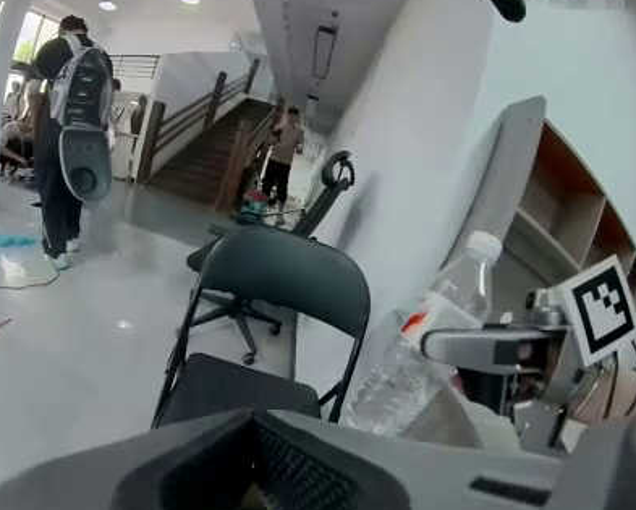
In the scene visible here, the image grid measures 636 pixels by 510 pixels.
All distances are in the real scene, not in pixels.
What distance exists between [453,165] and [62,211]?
1983mm

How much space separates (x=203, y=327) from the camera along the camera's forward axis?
1210 mm

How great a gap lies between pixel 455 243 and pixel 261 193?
2873mm

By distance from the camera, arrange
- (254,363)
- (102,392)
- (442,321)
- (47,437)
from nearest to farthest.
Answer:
(442,321), (47,437), (102,392), (254,363)

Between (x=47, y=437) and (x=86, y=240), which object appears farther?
(x=86, y=240)

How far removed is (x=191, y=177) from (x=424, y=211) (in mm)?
3807

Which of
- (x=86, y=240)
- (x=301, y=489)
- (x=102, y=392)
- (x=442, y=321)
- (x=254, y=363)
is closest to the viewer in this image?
(x=301, y=489)

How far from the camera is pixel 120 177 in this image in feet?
9.864

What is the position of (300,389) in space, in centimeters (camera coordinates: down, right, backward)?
(38.3, -3.7, -63.5)

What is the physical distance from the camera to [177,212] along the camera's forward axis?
2726 mm

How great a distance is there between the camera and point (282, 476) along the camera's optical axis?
68 mm

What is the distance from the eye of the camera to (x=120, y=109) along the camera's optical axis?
2.761 m

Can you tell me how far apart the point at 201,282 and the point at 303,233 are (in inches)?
26.91

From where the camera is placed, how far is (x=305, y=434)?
7.2 cm

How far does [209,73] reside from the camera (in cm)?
388.8

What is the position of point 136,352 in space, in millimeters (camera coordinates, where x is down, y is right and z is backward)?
(432, -814, -845)

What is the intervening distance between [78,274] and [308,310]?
5.040 ft

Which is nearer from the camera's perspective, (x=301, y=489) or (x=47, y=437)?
(x=301, y=489)

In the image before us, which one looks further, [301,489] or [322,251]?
[322,251]

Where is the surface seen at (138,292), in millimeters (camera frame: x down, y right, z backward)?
(201, -1087, -1210)

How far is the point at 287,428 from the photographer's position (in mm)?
78

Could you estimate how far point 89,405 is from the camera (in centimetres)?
51.5

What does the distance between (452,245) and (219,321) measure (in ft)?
4.036
